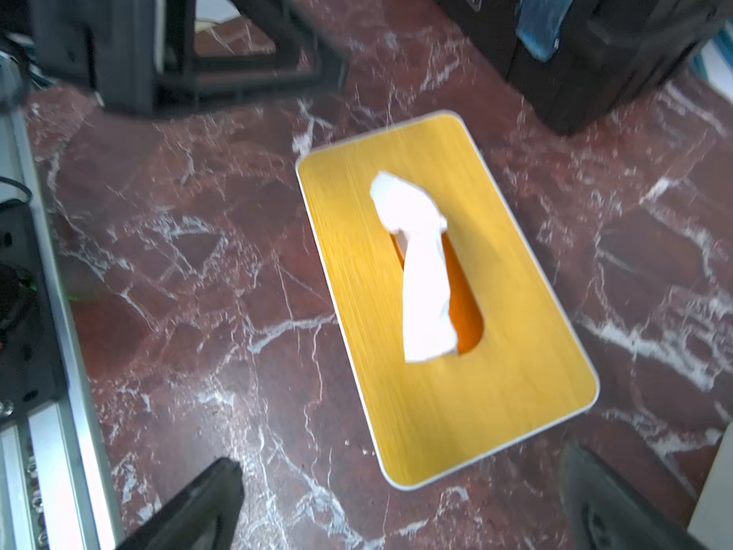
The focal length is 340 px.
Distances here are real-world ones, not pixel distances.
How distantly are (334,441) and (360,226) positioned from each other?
0.16m

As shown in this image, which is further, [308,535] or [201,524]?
[308,535]

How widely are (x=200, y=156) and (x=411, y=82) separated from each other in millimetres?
249

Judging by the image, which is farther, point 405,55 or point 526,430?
point 405,55

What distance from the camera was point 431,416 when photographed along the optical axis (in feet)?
0.59

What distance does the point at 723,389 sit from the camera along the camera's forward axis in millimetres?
252

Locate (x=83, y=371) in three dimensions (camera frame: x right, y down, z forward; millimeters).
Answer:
(-232, 75, 306)

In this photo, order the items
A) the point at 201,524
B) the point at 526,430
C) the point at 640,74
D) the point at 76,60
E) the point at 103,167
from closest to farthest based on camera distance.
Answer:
the point at 201,524 → the point at 76,60 → the point at 526,430 → the point at 640,74 → the point at 103,167

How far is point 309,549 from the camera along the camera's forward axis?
0.25m

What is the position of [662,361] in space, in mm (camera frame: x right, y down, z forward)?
(252, 69, 264)

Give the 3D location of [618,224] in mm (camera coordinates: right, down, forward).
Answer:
(250, -46, 310)

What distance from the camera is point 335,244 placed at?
0.22m

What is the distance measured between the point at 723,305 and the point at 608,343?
117 millimetres

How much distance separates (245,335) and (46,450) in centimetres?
16.0

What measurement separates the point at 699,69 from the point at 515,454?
0.50m

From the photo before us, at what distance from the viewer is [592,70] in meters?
0.27

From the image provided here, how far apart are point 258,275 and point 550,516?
0.979 ft

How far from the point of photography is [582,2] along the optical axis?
0.814 ft

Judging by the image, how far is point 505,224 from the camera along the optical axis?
0.22 meters

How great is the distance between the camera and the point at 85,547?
0.26 metres

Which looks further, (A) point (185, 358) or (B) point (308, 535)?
(A) point (185, 358)

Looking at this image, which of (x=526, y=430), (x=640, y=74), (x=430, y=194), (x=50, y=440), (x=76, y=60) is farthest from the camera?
(x=640, y=74)

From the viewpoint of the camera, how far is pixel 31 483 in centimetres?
28.0
